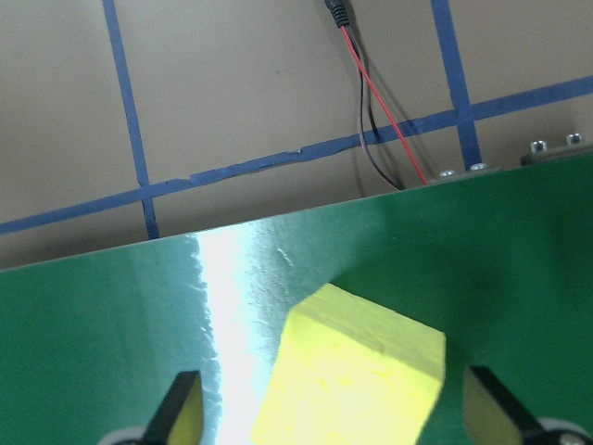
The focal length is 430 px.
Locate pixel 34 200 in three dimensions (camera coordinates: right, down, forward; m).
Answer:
(-0.229, -0.018, 0.369)

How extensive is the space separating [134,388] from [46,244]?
0.18 m

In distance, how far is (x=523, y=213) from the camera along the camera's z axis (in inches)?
7.45

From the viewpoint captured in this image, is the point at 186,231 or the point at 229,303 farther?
the point at 186,231

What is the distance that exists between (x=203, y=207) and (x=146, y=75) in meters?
0.11

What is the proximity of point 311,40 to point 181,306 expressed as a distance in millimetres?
192

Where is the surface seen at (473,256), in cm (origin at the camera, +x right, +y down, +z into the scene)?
(8.0, 1.6, 19.7)

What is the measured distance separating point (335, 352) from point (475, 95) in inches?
7.25

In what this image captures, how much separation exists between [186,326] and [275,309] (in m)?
0.06

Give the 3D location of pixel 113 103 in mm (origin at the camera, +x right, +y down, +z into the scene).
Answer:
(-148, -94, 340)

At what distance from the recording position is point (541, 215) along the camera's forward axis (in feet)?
0.61

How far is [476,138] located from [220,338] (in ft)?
0.63

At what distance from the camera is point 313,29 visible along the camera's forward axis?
0.943 feet

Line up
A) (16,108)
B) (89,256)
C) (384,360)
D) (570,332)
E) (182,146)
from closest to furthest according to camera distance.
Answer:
(384,360) → (570,332) → (89,256) → (182,146) → (16,108)

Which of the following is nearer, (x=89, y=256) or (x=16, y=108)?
(x=89, y=256)

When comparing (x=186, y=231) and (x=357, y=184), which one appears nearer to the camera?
(x=357, y=184)

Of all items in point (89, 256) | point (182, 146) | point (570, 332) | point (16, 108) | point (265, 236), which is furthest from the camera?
point (16, 108)

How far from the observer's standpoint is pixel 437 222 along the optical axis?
0.659ft

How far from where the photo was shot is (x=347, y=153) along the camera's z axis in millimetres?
284

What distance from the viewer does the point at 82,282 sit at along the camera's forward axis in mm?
267

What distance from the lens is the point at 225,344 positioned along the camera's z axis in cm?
23.8

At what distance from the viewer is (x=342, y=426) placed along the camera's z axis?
0.16m

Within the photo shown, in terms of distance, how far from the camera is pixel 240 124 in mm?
307
